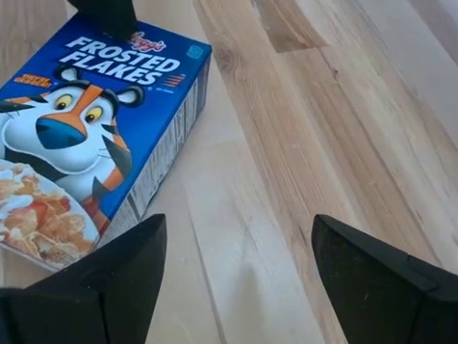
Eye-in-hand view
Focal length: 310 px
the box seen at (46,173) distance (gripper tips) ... 0.077 m.
